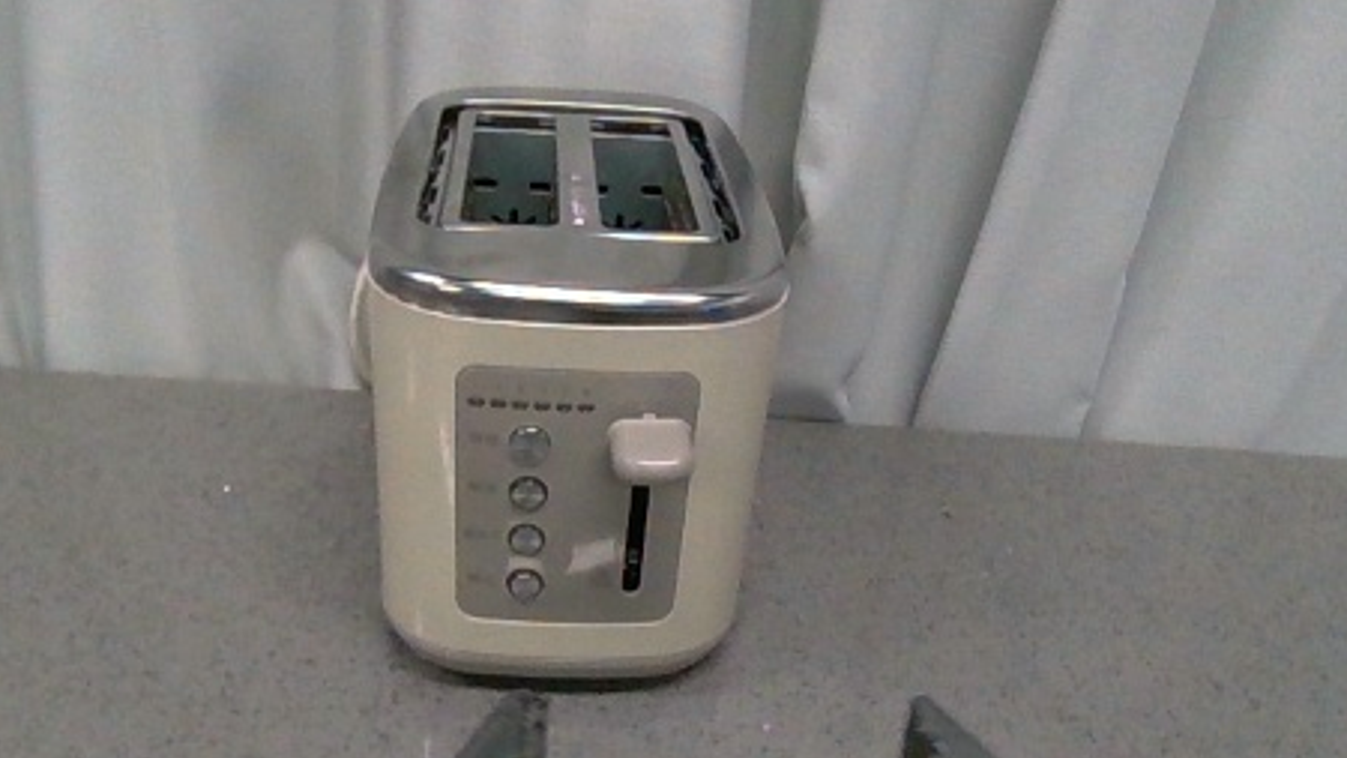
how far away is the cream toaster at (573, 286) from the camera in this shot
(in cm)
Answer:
39.7 cm
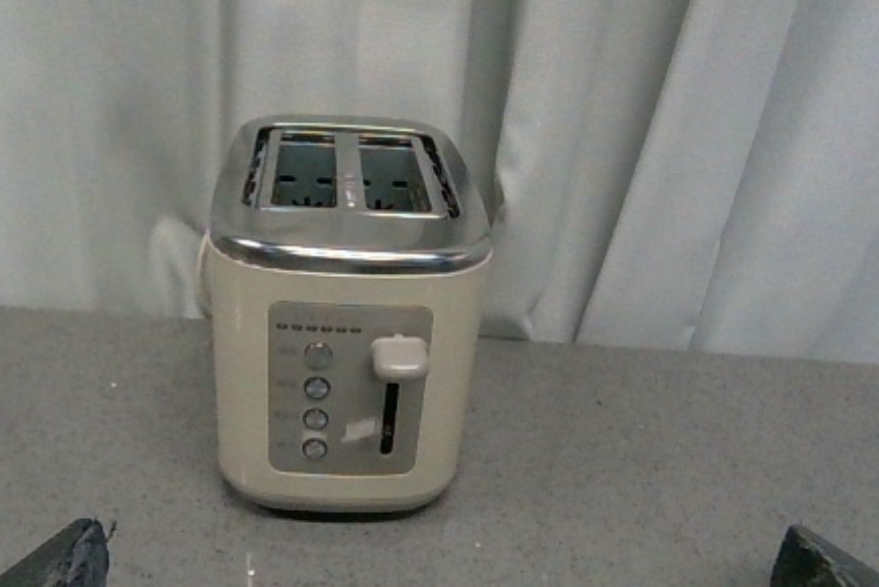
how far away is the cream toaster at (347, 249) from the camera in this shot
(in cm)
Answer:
39.6 cm
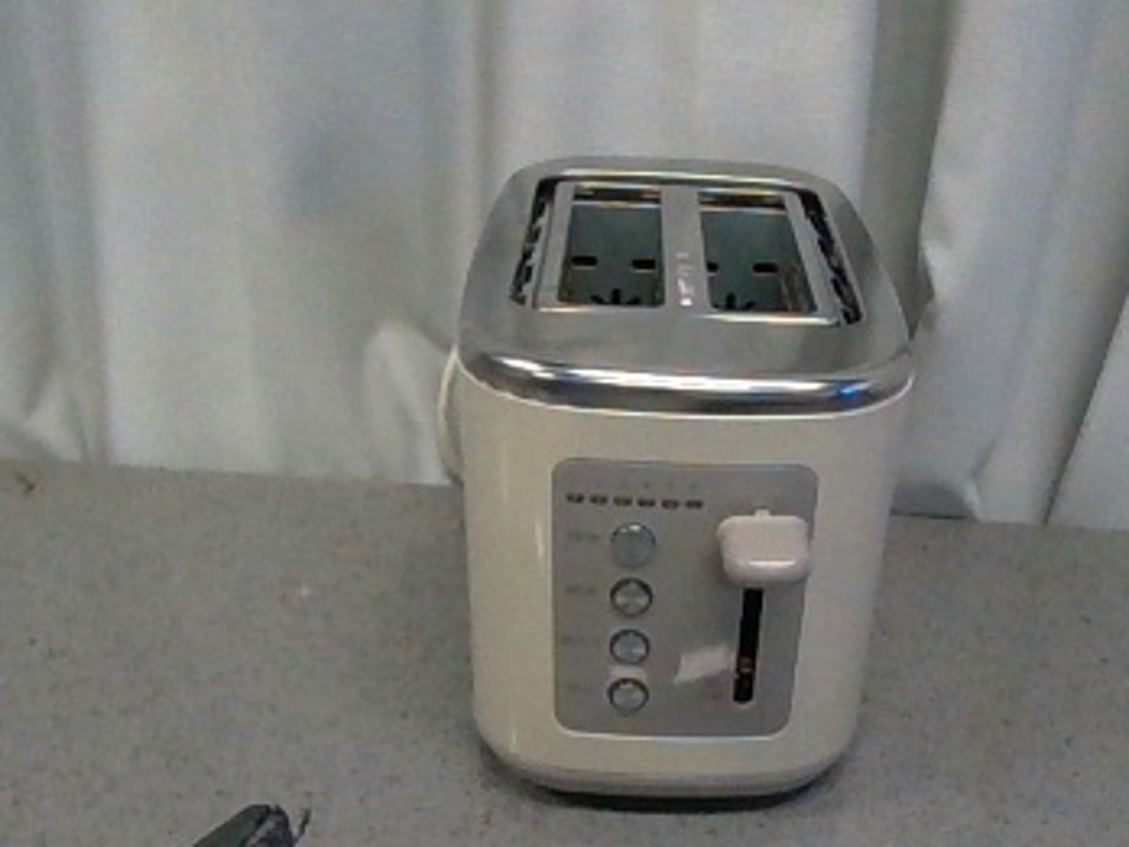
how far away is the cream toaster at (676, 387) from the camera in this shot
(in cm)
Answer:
39.5 cm
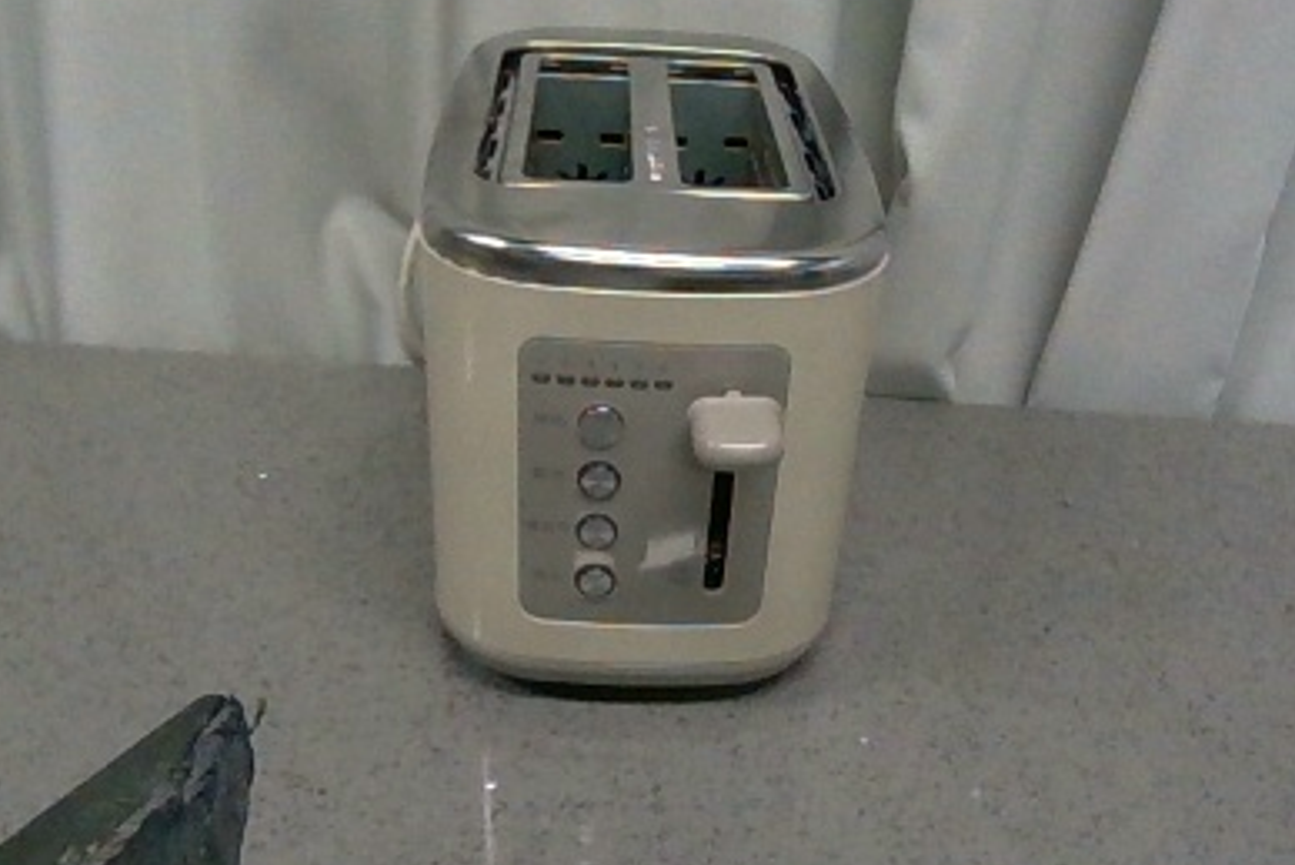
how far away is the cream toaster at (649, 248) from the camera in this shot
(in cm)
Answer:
39.8 cm
